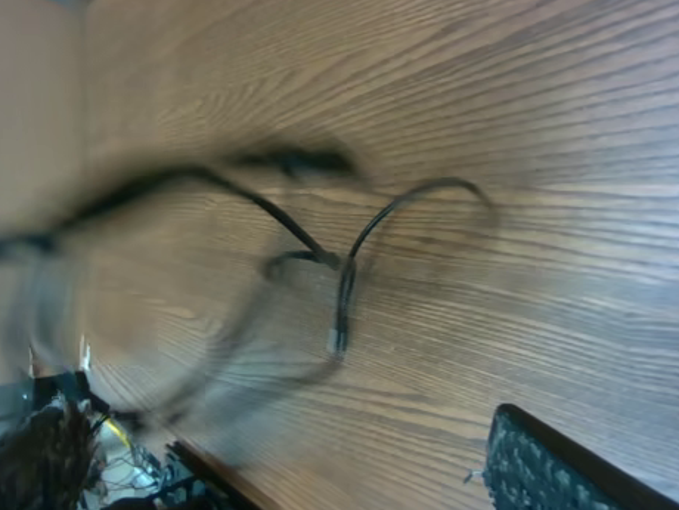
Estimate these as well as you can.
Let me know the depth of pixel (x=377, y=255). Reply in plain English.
Roughly 41.7 cm.
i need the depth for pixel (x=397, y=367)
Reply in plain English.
Roughly 40.7 cm.
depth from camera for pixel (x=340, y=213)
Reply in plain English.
It's roughly 44.4 cm from the lens.
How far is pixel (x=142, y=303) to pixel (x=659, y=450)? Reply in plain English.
Just about 70.3 cm.
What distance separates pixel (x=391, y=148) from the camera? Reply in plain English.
Roughly 40.0 cm.
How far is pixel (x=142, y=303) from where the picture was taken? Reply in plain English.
I'd say 77.1 cm.
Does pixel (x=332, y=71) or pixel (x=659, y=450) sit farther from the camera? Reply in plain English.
Pixel (x=332, y=71) is the farther one.
